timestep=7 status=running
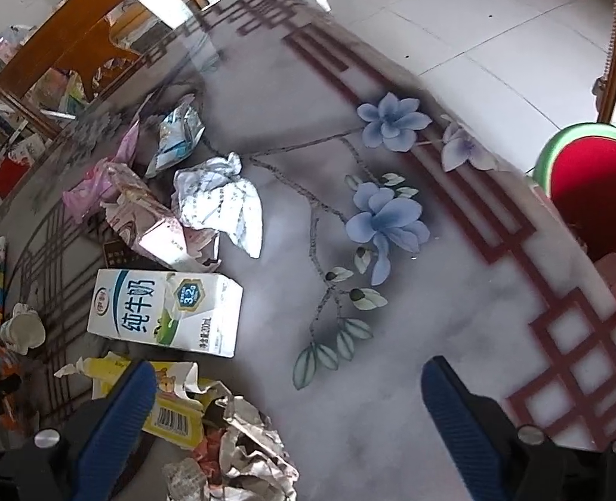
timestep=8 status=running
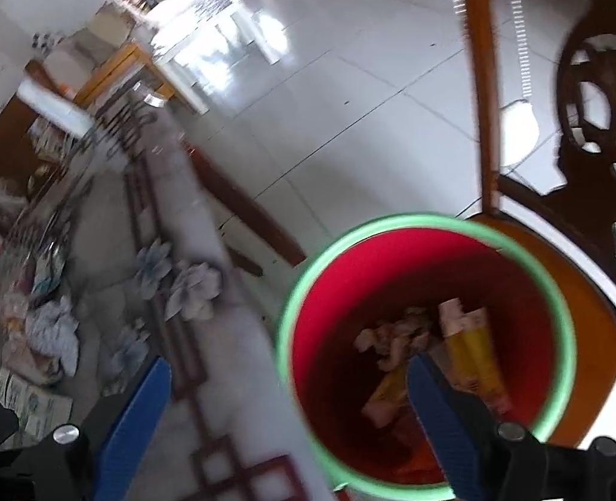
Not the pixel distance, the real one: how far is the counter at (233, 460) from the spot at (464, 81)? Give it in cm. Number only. 145.5
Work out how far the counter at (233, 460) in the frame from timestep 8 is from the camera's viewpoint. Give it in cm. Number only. 20.9
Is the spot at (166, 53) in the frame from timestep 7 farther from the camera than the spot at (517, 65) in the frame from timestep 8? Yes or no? No
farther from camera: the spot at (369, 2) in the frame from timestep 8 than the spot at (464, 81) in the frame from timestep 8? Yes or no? Yes
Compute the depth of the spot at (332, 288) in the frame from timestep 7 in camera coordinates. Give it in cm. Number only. 23.9
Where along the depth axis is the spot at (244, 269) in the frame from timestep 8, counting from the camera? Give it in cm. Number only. 116.9
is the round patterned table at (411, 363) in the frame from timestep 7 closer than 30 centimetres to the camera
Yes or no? Yes
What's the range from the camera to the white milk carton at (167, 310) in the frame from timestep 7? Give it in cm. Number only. 22.5
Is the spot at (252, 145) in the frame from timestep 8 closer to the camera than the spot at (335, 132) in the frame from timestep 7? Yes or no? No
